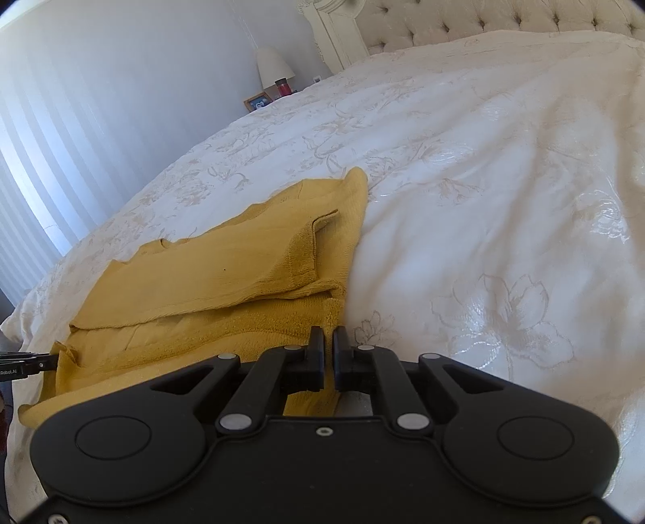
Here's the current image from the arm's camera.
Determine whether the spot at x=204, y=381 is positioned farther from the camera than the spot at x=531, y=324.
No.

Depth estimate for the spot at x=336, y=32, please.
Seen from the camera, the spot at x=336, y=32 lies at a depth of 1196 mm.

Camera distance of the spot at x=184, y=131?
Looking through the camera, the spot at x=184, y=131 is about 1459 mm away.

